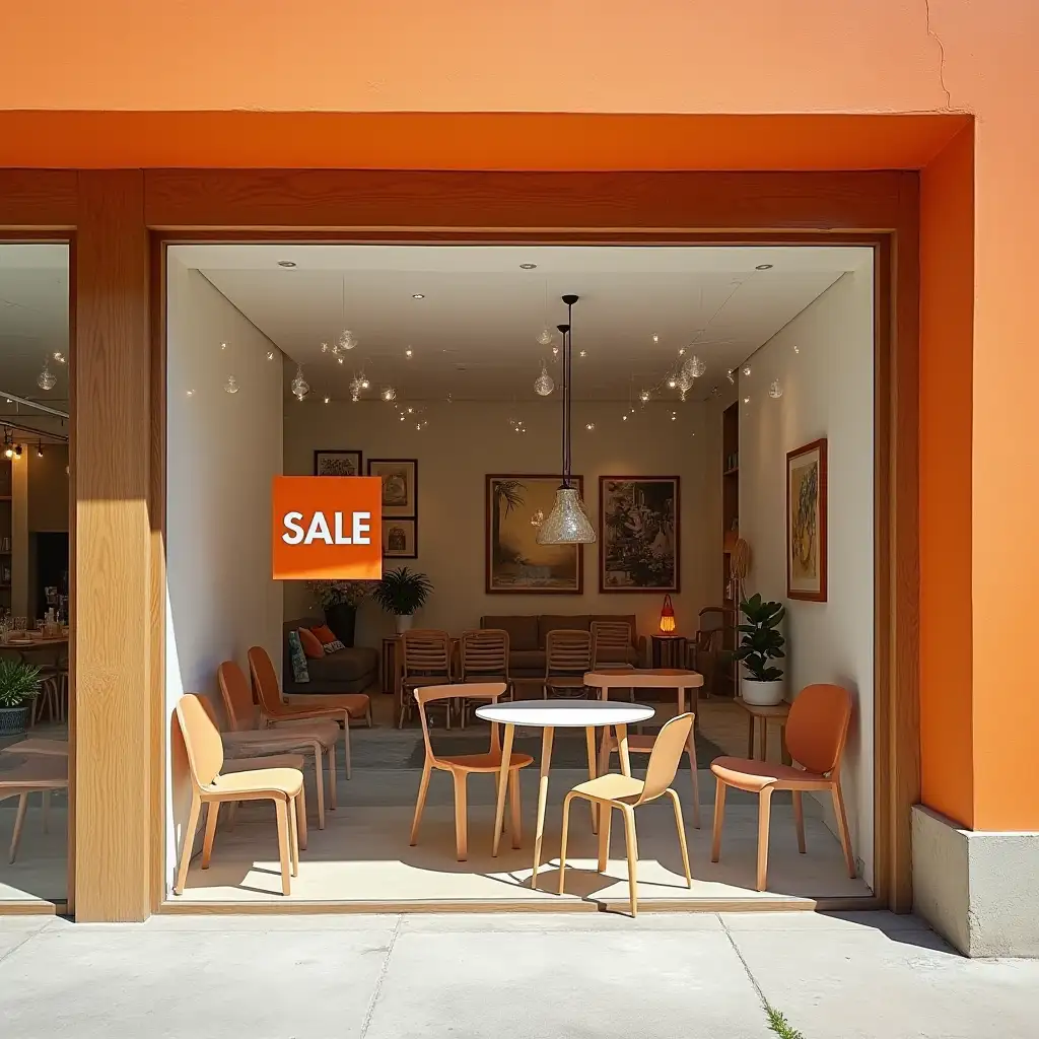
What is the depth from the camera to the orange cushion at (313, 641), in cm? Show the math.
Opposite edges: (305, 627), (317, 659)
True size across the view ≈ 34.3 cm
Size in pixels = √((317 − 305)² + (659 − 627)²) = 34 px
Focal length ≈ 1110 px
Depth = focal length × true size ÷ size in pixels = 1110 × 34.3 ÷ 34 = 1119.8 cm
